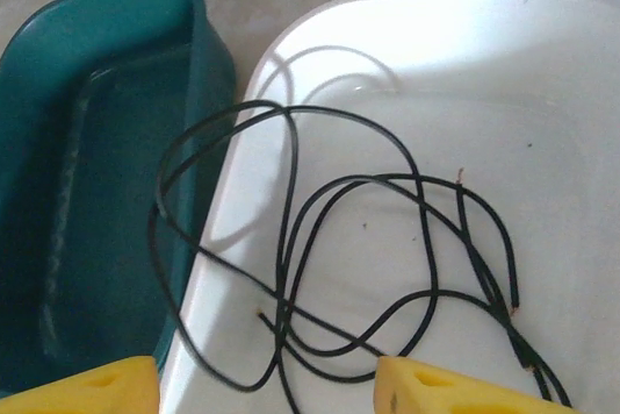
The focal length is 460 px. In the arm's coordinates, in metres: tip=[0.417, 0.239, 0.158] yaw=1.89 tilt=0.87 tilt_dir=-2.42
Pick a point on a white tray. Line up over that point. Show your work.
White tray: pixel (542, 51)
Spot straight below the gripper: (392, 370)
Gap right in the image: about 0.082 m
Gap up in the image: about 0.126 m
Image right, in the arm's axes = (cos(yaw), sin(yaw)) = (cos(1.89), sin(1.89)) = (-0.314, 0.949)
Image up, in the arm's axes = (-sin(yaw), cos(yaw)) = (-0.949, -0.314)
Move = gap right * image right + gap up * image up = 0.082 * (-0.314, 0.949) + 0.126 * (-0.949, -0.314) = (-0.145, 0.038) m
New position = tip + move = (0.417, 0.239) + (-0.145, 0.038) = (0.272, 0.277) m
Distance to move = sqrt((-0.145)^2 + 0.038^2) = 0.150 m
Already lined up (within 0.02 m)? 0.150 >= 0.02, so no
